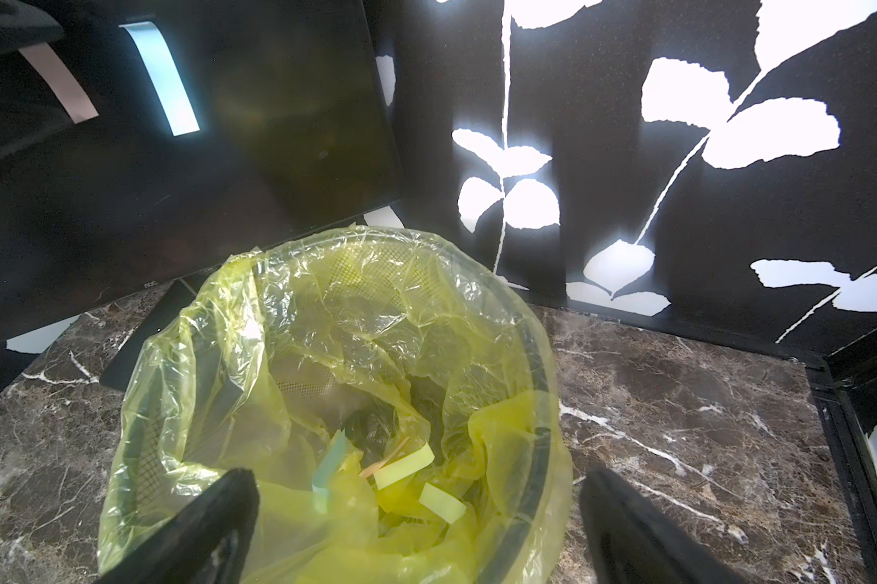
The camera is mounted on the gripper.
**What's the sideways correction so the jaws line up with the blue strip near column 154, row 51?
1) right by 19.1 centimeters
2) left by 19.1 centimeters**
2

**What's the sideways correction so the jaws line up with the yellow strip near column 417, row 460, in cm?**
right by 0.1 centimeters

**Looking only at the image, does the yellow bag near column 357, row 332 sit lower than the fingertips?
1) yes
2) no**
2

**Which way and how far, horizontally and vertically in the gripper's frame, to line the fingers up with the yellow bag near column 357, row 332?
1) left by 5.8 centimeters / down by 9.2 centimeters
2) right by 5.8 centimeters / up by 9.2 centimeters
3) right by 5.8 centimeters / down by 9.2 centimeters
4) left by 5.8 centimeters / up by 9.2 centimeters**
1

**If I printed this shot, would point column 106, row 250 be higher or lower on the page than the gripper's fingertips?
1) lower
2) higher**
2

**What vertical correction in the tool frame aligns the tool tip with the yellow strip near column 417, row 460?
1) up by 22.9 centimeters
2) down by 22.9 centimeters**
2

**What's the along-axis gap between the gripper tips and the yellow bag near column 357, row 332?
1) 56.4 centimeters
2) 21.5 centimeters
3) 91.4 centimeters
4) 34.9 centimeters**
2

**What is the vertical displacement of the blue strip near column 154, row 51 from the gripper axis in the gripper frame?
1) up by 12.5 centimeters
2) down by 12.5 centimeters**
1

